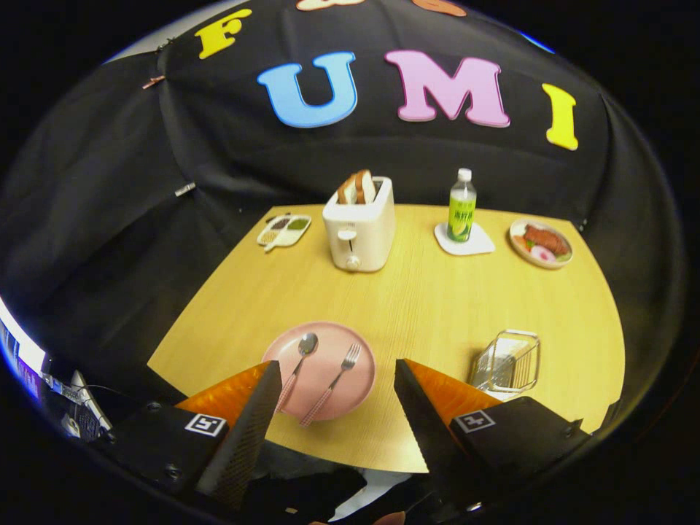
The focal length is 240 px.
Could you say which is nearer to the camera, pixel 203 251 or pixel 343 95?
pixel 343 95

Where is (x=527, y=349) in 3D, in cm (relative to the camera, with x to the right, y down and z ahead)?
(30.4, 16.3, 29.5)

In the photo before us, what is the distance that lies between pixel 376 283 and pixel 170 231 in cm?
91.1

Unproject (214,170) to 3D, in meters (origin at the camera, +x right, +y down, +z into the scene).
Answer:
(-0.588, -0.471, 0.855)

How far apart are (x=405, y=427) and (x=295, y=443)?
175 mm

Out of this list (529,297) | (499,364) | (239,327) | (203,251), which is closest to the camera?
(499,364)

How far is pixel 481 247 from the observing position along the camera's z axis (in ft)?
1.76

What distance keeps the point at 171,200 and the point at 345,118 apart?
0.81 m

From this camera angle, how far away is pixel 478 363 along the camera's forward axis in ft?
0.99

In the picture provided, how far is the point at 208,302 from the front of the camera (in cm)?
56.3

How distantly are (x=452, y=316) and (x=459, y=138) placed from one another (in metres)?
0.59

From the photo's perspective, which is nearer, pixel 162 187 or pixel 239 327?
pixel 239 327

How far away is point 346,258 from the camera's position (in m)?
0.55

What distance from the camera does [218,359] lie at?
411mm

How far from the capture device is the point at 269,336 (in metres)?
0.45

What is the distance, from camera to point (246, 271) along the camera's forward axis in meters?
0.64

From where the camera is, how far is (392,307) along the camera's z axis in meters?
0.46

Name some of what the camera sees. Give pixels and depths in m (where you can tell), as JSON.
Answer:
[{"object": "small divided dish", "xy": [284, 230], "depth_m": 0.763}, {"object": "fork", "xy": [337, 378], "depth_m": 0.353}, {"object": "green bottle", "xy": [461, 208], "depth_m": 0.489}, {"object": "spoon", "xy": [305, 349], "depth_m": 0.403}, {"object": "white toaster", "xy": [359, 230], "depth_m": 0.481}, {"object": "wire cutlery holder", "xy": [509, 362]}]
